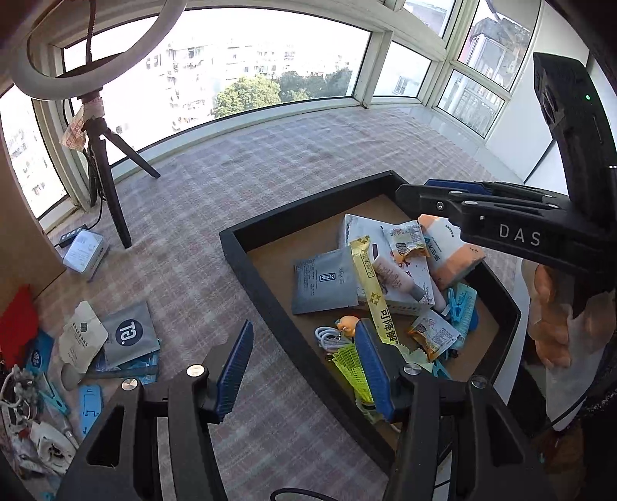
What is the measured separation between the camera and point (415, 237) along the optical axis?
0.958 feet

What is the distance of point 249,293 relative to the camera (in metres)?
0.260

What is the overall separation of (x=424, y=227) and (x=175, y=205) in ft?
1.253

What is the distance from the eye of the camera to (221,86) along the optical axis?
15.51 inches

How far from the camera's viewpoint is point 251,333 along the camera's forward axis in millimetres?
117

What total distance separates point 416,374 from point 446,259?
26.7 centimetres

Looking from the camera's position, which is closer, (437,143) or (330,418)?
(330,418)

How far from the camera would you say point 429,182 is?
16.3cm

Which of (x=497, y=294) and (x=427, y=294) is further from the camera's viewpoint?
(x=497, y=294)

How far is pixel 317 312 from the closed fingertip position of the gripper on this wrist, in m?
0.141

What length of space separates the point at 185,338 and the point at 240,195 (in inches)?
9.12

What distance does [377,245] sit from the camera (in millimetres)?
291

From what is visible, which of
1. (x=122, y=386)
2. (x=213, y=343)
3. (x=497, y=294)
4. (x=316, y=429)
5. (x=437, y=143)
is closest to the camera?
(x=122, y=386)

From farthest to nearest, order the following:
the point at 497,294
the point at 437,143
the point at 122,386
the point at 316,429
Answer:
the point at 437,143 → the point at 497,294 → the point at 316,429 → the point at 122,386

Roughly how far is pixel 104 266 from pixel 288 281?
269 mm

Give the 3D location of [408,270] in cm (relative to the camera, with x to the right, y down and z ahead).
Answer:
(13.1, 1.1, 27.9)

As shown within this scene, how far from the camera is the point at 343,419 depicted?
0.627 feet

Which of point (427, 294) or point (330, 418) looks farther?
point (427, 294)

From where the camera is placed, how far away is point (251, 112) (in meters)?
0.501

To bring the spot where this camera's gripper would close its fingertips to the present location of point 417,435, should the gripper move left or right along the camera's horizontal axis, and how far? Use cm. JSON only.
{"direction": "right", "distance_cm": 3.1}

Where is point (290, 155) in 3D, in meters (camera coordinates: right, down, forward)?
(-0.030, -0.214, 0.444)

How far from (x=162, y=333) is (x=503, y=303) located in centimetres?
49.4

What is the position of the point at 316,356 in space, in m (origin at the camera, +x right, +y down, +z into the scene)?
(0.010, 0.084, 0.198)

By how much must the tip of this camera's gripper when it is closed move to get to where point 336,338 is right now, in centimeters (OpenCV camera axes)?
(3.2, 4.4, 10.4)

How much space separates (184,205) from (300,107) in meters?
0.464

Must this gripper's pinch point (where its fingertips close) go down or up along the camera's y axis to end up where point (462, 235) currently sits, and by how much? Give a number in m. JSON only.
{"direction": "up", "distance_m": 0.047}

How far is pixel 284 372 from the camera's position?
229 mm
